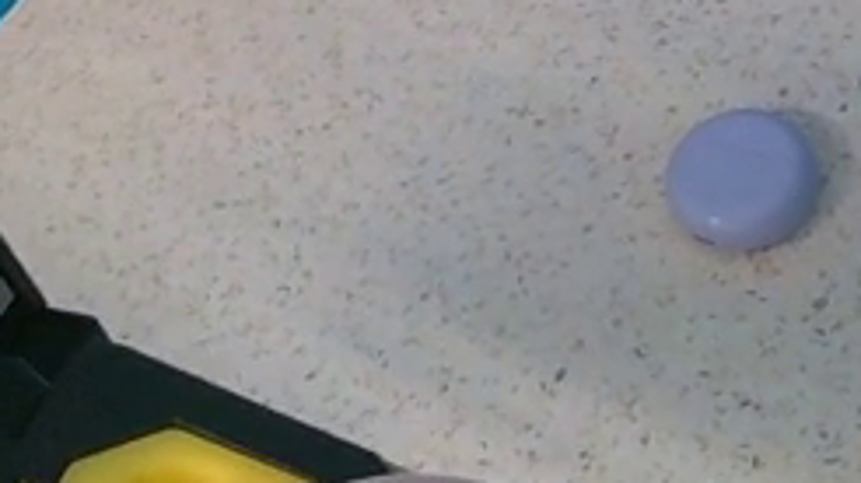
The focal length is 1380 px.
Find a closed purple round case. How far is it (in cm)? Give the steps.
Pixel: (740, 176)
Opposite edges: (666, 180), (824, 180)
Apparent size = 824 − 666 = 158 px
True size ≈ 5.0 cm
Depth = focal length × true size / apparent size = 1380 × 5.0 / 158 = 43.7 cm
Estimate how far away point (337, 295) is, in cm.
50.6
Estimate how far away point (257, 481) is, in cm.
14.4
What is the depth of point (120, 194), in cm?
59.1
